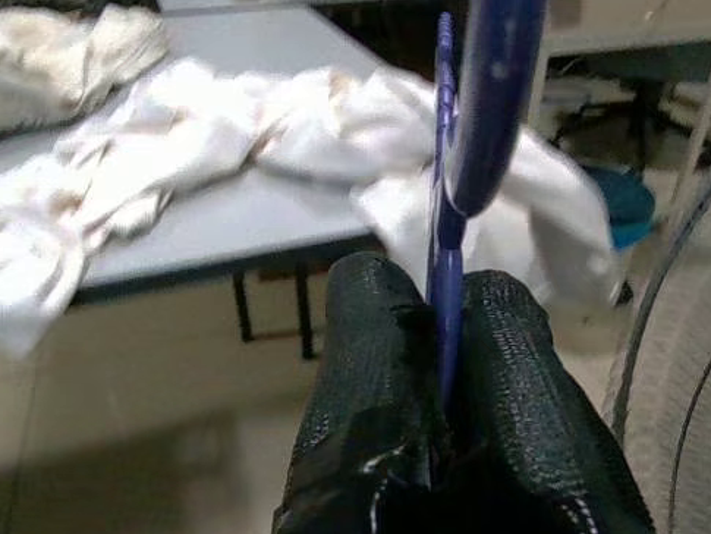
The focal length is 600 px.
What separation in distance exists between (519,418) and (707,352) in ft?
0.821

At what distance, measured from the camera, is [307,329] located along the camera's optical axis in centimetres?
133.3

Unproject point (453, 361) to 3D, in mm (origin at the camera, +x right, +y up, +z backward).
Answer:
(12, -12, -74)

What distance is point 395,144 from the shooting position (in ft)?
1.278

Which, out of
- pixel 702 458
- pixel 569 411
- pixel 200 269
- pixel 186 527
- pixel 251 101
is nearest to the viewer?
pixel 569 411

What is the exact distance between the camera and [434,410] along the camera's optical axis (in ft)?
0.207

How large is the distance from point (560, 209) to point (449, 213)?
0.324 m

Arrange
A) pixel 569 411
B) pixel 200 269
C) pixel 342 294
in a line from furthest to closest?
pixel 200 269 > pixel 342 294 > pixel 569 411

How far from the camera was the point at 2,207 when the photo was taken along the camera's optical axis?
353mm

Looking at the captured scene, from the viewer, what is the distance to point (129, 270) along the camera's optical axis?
1.108 feet

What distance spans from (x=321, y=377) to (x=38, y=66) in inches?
21.00

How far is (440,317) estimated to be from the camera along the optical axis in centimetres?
7.6

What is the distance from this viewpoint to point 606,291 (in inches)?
15.75

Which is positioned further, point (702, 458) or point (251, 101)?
point (251, 101)

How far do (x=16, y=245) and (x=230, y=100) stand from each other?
0.178m

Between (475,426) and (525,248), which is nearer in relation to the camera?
(475,426)

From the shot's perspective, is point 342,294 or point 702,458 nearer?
point 342,294

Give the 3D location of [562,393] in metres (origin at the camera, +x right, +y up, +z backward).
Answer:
(0.022, -0.014, -0.063)

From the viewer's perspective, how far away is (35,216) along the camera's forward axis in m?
0.360

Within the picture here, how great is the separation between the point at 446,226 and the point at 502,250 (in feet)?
0.969

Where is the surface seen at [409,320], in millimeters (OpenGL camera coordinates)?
(7, -7, -73)

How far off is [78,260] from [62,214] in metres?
0.050

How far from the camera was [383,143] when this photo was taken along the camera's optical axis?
1.278ft
